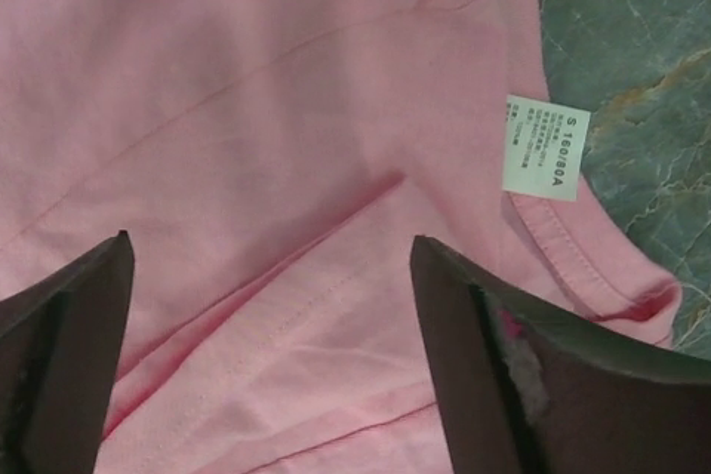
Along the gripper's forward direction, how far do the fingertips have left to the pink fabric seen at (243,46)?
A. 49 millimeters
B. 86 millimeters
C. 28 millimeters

A.

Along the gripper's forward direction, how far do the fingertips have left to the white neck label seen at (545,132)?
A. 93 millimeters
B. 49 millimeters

B.

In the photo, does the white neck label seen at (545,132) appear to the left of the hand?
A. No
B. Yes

A.

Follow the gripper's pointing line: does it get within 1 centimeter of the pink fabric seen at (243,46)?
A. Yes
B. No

B.

